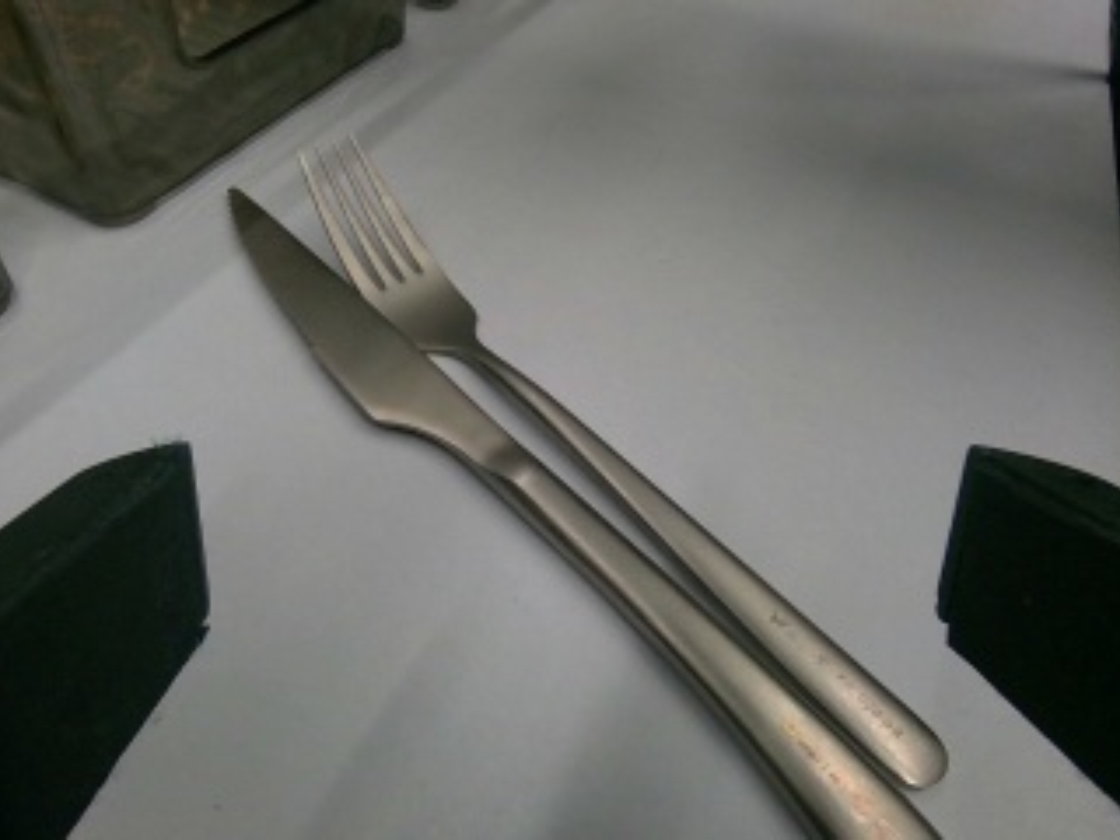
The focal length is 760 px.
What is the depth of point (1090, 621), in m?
0.067
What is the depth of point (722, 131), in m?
0.273
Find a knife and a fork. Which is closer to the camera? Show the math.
Knife: at (397, 386), depth ≈ 17.8 cm
Fork: at (397, 278), depth ≈ 20.5 cm
Depths: 17.8 < 20.5
Closer to the camera: knife
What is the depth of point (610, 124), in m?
0.268
